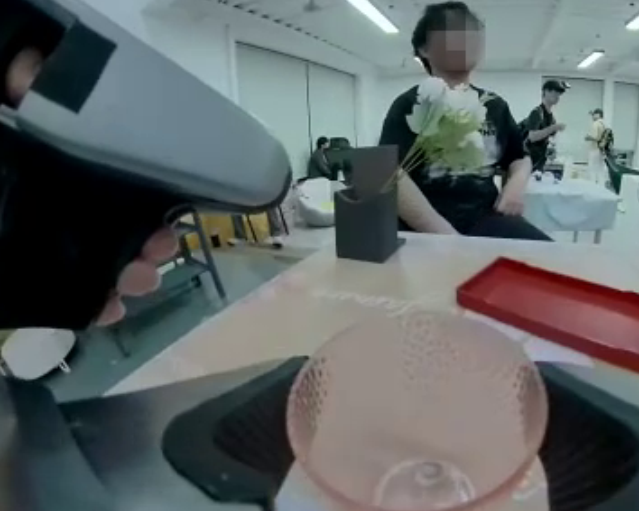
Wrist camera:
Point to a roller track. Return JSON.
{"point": null}
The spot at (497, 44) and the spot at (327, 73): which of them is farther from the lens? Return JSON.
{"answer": "spot at (327, 73)"}
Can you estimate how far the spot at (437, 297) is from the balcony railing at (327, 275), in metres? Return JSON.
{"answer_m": null}
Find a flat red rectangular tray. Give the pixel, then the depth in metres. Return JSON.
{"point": [565, 313], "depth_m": 0.18}
